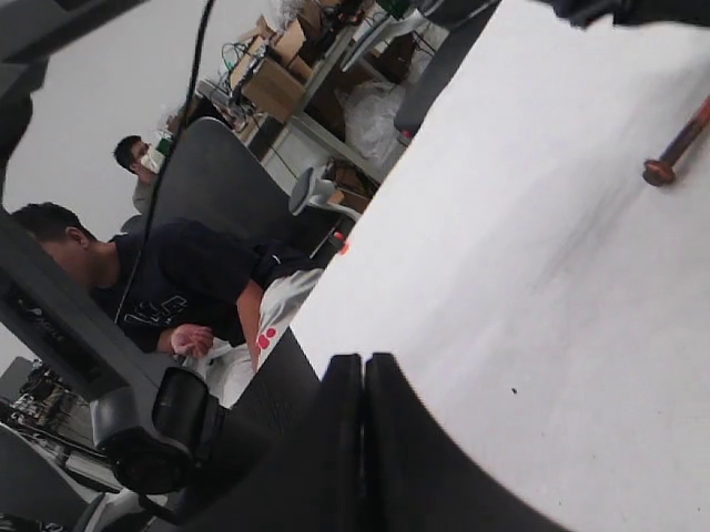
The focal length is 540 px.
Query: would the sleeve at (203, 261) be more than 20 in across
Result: No
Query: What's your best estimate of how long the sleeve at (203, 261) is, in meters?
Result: 0.237
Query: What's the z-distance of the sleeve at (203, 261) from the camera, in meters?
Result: 1.359
